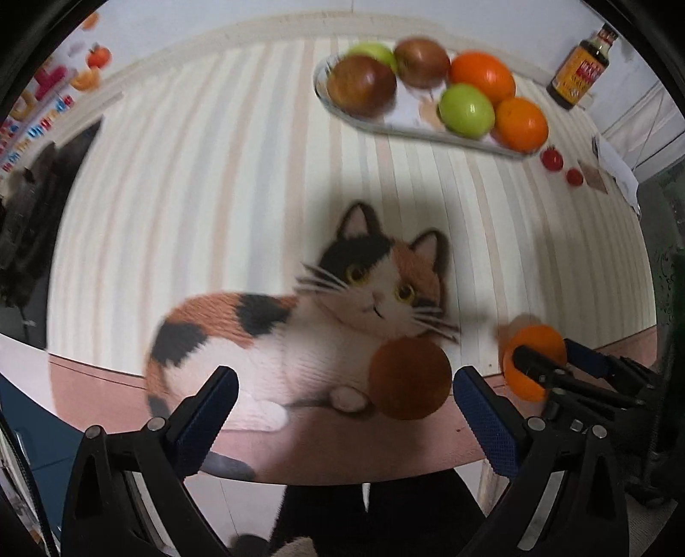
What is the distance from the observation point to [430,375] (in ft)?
0.48

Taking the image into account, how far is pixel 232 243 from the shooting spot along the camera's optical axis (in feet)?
0.65

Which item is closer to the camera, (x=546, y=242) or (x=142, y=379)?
(x=142, y=379)

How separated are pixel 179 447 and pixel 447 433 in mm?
194

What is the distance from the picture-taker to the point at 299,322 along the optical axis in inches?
7.50

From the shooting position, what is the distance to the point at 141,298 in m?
0.19

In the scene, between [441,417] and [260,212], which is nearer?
[441,417]

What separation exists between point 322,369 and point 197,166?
0.23 m

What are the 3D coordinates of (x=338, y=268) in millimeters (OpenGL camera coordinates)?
(-5, 17, -199)

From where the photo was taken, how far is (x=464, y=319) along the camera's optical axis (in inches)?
7.70

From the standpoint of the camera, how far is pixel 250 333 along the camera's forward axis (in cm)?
18.8

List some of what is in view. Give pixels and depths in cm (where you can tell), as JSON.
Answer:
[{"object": "cat-shaped mat", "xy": [300, 338], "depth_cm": 18.8}, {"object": "dark sauce bottle", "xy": [582, 69]}]

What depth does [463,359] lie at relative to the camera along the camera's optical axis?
0.624 feet

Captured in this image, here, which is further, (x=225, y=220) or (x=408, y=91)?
(x=408, y=91)

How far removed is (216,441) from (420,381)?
166 millimetres

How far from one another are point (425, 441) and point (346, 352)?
0.10 metres

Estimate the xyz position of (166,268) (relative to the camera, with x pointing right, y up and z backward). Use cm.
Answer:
(-15.6, 2.0, -19.3)

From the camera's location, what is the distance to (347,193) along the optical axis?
21.0 centimetres
